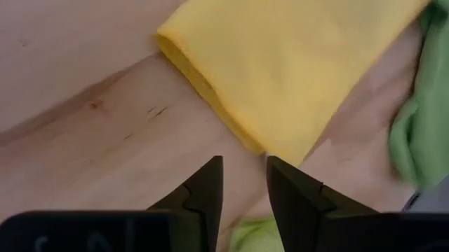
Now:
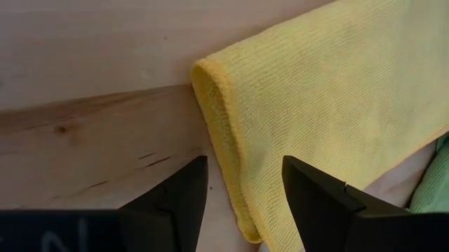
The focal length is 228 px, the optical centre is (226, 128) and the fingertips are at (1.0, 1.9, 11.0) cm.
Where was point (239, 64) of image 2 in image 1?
[185, 23]
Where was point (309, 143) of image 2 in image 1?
[273, 65]
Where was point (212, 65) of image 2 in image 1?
[168, 31]
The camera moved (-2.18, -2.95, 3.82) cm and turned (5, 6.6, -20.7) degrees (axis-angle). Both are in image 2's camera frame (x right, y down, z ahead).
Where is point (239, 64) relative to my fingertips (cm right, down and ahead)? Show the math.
In image 1: (185, 23)
Lens distortion: small
Corrected for the turn = (185, 23) rotated by (-5, -6.6, 20.7) degrees = (196, 32)
Parallax in x = 196 - 239 = -43 px
Pixels from centre = 196 - 226 = -30 px
Depth = (focal length · move right - pixels from centre · move ahead) / parallax = (228 · (-2.18) - (-30) · 3.82) / (-43) = (-497.04 - (-114.6)) / (-43) = -382.44 / (-43) = 8.9 cm
Right of the camera = (x - centre x) · depth / focal length = (239 - 226) · 8.9 / 228 = 0.5 cm
Down from the camera = (y - centre y) · depth / focal length = (64 - 128) · 8.9 / 228 = -2.5 cm
From the fingertips = (right, down, depth) - fingertips = (0.5, -2.5, 8.9) - (1.0, 1.9, 11.0) = (-0.5, -4.4, -2.1) cm
Between the fingers? no
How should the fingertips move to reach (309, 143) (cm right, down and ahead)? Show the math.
In image 1: (273, 65)
Lens distortion: small
Corrected for the turn = (273, 65) rotated by (-5, -6.6, 20.7) degrees = (261, 102)
Parallax in x = 261 - 309 = -48 px
Pixels from centre = 261 - 226 = 35 px
Depth = (focal length · move right - pixels from centre · move ahead) / parallax = (228 · (-2.18) - 35 · 3.82) / (-48) = (-497.04 - 133.7) / (-48) = -630.74 / (-48) = 13.1 cm
Right of the camera = (x - centre x) · depth / focal length = (309 - 226) · 13.1 / 228 = 4.8 cm
Down from the camera = (y - centre y) · depth / focal length = (143 - 128) · 13.1 / 228 = 0.9 cm
From the fingertips = (right, down, depth) - fingertips = (4.8, 0.9, 13.1) - (1.0, 1.9, 11.0) = (3.8, -1.0, 2.1) cm
Between the fingers? no
